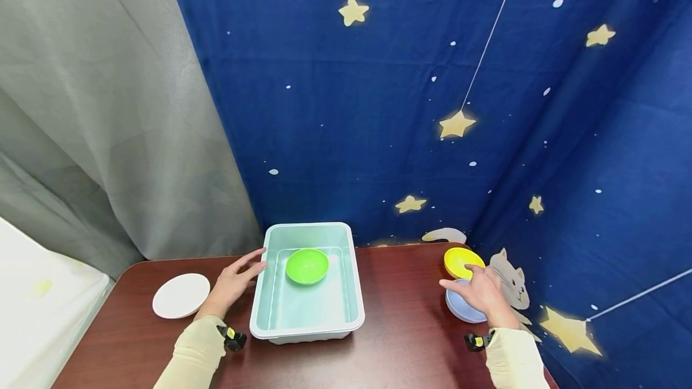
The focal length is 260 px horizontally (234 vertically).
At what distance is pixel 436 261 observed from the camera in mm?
790

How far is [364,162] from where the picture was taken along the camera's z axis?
0.532 meters

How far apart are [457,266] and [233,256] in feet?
2.070

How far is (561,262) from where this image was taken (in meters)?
0.495

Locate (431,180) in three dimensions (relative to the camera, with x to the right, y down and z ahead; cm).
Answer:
(18.9, -3.5, 60.6)

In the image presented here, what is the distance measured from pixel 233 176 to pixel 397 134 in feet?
1.130

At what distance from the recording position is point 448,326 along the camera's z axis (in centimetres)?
62.4

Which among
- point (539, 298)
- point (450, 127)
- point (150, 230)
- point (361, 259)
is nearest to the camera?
point (450, 127)

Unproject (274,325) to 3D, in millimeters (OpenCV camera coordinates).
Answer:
(-175, 327, 571)

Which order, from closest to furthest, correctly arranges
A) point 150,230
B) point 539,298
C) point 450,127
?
point 450,127 < point 539,298 < point 150,230

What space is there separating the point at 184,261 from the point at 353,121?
63.6 cm

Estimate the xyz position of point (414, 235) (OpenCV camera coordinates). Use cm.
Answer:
(18.6, 14.0, 77.4)

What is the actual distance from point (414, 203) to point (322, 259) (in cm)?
29.2

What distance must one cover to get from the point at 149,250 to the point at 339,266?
20.15 inches

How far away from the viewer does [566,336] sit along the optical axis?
20.55 inches

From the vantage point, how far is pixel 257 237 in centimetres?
67.7

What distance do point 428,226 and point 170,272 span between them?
71.5 cm

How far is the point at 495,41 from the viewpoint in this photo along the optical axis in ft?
1.300

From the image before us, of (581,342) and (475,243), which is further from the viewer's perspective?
(475,243)

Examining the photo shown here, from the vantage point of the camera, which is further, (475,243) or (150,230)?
(475,243)

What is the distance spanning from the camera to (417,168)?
1.862 ft

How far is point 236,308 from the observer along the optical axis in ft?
2.095

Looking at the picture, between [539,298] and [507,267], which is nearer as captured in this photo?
[539,298]
